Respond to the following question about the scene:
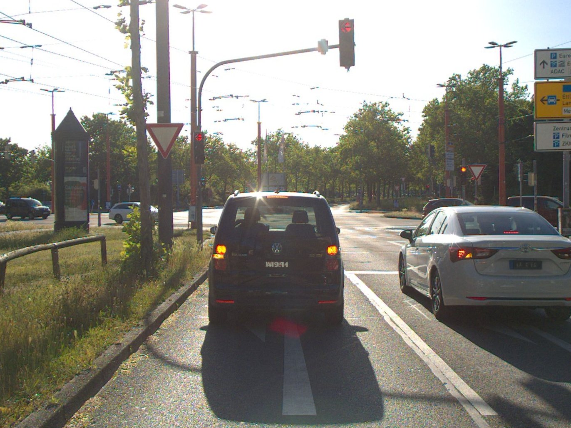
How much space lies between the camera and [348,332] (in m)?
7.98

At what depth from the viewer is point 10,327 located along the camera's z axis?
22.1 ft

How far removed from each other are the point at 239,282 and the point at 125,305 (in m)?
1.57

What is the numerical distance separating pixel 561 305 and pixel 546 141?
15444mm

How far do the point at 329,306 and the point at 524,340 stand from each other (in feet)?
7.30

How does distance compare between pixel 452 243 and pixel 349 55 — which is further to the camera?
pixel 349 55

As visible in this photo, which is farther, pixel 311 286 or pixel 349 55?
pixel 349 55

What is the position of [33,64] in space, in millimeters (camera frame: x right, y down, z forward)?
(-8151, -4615, 21618)

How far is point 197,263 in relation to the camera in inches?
541

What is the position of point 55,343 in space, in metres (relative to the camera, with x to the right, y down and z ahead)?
(-2.01, 1.08, 5.89)

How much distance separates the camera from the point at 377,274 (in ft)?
47.0

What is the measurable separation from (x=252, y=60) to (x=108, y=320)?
1114 cm

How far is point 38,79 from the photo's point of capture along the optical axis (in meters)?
21.7

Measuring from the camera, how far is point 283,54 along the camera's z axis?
57.2 feet

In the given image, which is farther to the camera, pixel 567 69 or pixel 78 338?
pixel 567 69

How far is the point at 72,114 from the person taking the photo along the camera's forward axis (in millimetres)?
30142

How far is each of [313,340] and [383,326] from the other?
1182mm

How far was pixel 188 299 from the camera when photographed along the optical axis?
10383mm

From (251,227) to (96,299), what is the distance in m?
2.42

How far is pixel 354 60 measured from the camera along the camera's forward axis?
16898 mm

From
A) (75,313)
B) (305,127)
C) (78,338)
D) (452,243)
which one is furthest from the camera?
(305,127)

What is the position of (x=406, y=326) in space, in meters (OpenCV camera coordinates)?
(1.50, 1.33, 8.36)

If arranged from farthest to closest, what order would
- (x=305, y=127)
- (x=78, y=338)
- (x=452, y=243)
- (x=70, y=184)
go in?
(x=305, y=127) > (x=70, y=184) > (x=452, y=243) > (x=78, y=338)
